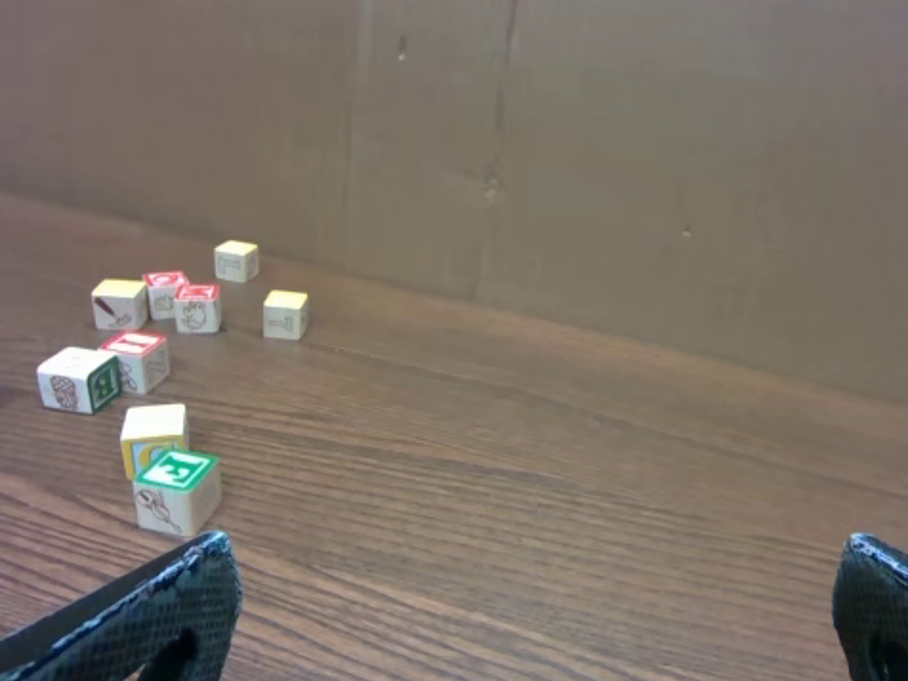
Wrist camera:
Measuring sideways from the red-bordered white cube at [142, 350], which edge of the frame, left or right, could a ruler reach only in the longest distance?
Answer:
right
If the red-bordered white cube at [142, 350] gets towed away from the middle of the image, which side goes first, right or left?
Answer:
left
